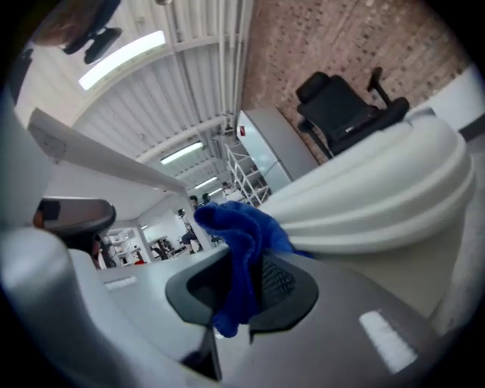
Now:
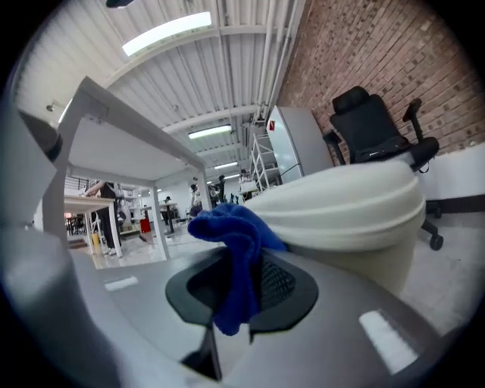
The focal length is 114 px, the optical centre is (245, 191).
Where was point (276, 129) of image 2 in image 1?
[248, 134]
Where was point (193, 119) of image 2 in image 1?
[162, 144]
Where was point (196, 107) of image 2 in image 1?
[163, 131]
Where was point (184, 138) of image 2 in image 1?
[157, 165]
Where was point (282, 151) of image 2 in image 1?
[258, 153]
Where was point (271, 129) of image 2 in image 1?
[242, 134]
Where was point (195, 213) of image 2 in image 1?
[188, 239]
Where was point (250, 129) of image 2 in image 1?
[221, 141]
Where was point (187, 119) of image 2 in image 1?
[156, 145]
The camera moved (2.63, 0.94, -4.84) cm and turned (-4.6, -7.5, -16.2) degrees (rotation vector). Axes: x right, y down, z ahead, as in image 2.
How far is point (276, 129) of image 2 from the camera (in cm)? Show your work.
Match in image 1: (248, 134)
Lens distortion: too large to triangulate
Depth ≈ 135.1 cm
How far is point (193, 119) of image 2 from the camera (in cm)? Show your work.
Match in image 1: (162, 144)
Lens distortion: too large to triangulate
Depth ≈ 250.5 cm
